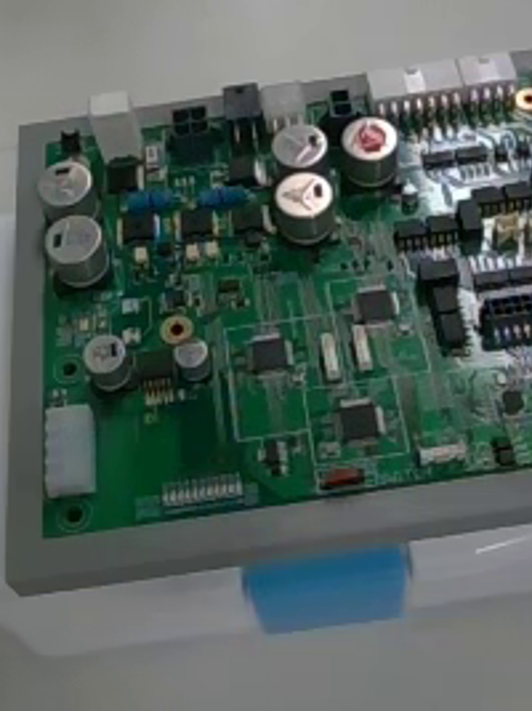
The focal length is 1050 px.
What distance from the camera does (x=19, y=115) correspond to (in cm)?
55.7

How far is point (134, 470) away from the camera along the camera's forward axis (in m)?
0.297

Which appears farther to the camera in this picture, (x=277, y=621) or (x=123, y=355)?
(x=277, y=621)

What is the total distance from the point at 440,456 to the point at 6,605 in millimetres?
146

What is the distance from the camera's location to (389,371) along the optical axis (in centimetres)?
30.4

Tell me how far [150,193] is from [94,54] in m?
0.271

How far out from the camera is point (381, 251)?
0.322m

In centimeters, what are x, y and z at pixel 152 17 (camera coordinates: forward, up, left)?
(58.8, 19.7, 6.6)

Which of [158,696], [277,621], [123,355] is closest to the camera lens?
[123,355]

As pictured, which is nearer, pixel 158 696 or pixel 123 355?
pixel 123 355

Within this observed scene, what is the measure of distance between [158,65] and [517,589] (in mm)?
331

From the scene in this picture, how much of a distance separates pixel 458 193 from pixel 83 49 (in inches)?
12.82

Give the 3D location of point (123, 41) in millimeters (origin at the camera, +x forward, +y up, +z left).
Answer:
(580, 180, 82)

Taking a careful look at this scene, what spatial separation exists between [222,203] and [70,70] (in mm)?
279

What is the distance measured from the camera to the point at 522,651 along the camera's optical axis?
0.409 metres

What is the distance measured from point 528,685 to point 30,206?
9.79 inches

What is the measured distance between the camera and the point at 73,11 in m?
0.597

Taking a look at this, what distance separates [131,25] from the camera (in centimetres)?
58.7

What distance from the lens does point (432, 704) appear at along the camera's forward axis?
404mm

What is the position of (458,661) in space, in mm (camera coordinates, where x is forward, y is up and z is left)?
(410, -111, -71)

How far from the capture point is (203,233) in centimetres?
33.1

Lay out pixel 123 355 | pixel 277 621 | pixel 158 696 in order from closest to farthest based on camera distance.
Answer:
pixel 123 355
pixel 277 621
pixel 158 696
